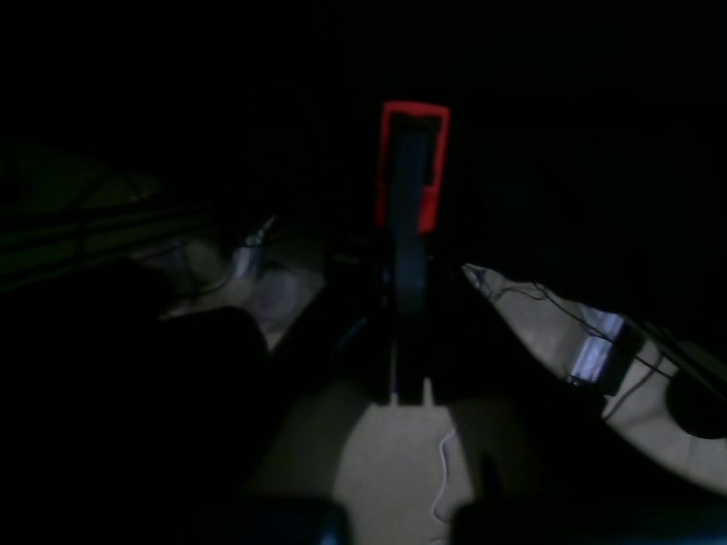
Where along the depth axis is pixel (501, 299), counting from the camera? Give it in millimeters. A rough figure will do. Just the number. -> 948
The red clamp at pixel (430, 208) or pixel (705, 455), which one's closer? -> red clamp at pixel (430, 208)
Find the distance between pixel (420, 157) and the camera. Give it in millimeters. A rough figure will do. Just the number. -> 159
